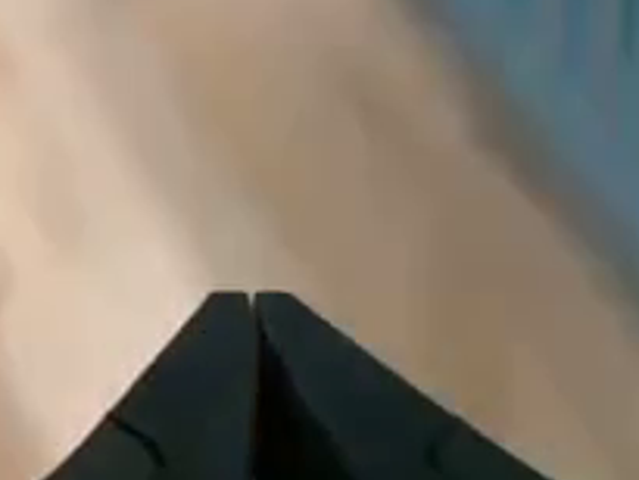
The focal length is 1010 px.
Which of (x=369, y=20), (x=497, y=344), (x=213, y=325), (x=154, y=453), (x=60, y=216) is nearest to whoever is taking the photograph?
(x=154, y=453)

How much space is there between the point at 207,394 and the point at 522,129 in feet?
0.421

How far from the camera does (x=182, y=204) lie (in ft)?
1.026

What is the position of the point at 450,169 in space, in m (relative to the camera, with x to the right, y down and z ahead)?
(0.041, -0.023, 0.340)

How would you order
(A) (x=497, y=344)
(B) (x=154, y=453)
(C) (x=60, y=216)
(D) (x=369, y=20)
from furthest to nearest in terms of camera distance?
1. (D) (x=369, y=20)
2. (A) (x=497, y=344)
3. (C) (x=60, y=216)
4. (B) (x=154, y=453)

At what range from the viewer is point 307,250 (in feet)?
1.045

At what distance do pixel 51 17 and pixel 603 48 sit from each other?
19.1cm

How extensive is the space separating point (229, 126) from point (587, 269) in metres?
0.122

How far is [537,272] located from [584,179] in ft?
0.489

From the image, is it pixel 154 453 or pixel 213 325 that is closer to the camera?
pixel 154 453

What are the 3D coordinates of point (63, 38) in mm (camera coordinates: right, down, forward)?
(-84, -66, 321)

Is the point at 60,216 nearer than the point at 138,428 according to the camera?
No

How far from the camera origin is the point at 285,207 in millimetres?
321

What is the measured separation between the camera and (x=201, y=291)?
305 mm

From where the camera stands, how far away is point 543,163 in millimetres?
194

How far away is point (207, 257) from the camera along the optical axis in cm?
30.9

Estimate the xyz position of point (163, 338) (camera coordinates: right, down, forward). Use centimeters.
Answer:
(-4.6, 2.9, 29.8)

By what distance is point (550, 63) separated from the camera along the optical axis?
195 millimetres

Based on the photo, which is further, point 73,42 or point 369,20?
point 369,20

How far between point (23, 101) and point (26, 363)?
0.084m

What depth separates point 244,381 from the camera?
8.2 centimetres

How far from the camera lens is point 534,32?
7.73 inches

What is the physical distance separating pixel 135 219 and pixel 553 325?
13.3 centimetres
